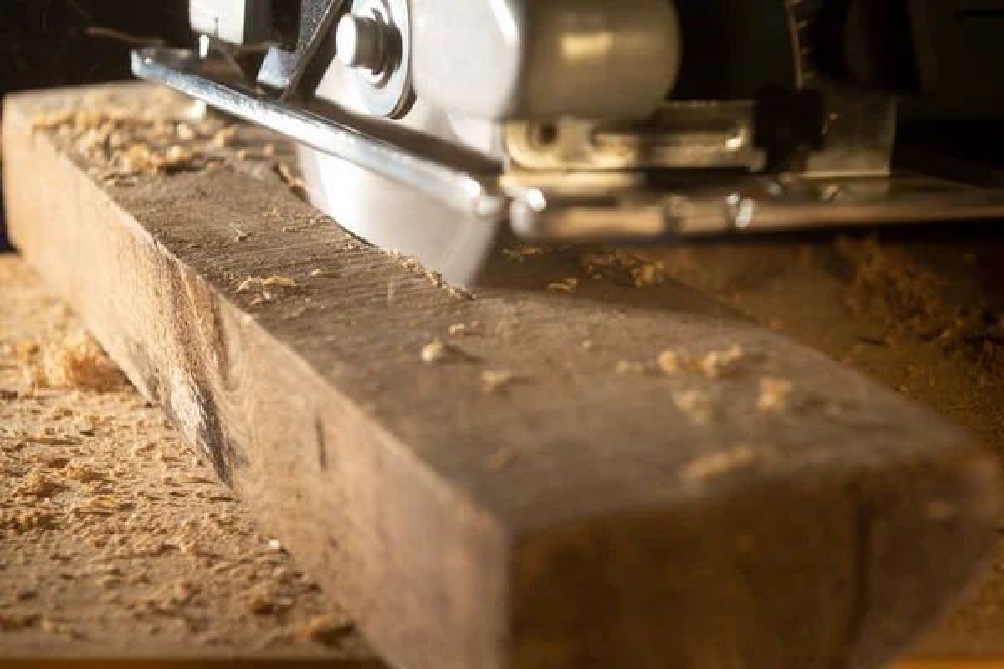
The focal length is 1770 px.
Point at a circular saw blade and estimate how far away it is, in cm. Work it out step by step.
Pixel: (394, 199)
Edge pixels: (317, 94), (474, 278)
Size in the image = sqrt((474 - 317)^2 + (278 - 94)^2) = 242 px
Physical size: about 7.5 cm
Depth = focal length * physical size / size in the image = 1770 * 7.5 / 242 = 54.9 cm
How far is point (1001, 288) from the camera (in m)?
0.689
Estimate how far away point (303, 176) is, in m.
0.618
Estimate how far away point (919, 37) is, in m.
0.502
